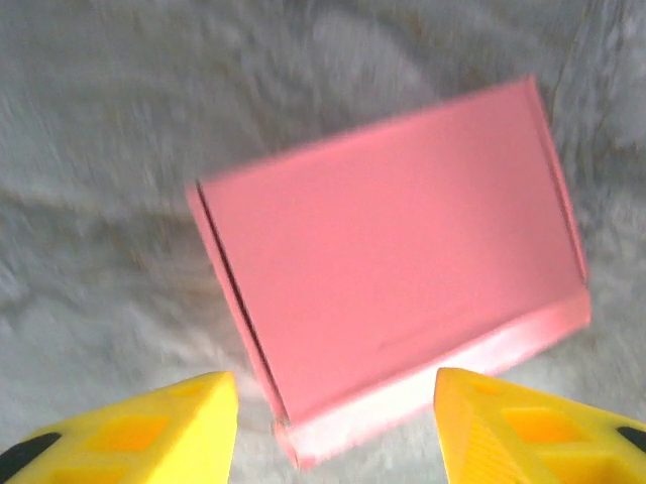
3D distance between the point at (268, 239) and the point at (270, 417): 10.8cm
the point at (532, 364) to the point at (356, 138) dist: 19.2cm
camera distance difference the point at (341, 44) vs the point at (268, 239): 3.7cm
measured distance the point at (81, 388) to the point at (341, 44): 23.8cm
